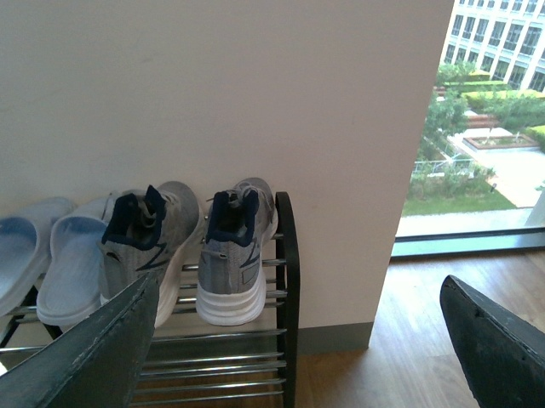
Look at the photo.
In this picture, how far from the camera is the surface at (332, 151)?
approx. 23.5 inches
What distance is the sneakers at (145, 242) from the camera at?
approx. 16.1 inches
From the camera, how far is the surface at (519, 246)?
approx. 54.2 inches
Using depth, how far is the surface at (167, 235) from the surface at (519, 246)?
approx. 58.6 inches
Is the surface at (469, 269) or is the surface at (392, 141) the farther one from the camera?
the surface at (469, 269)
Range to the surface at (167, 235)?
approx. 17.1 inches
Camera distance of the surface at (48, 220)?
approx. 20.0 inches
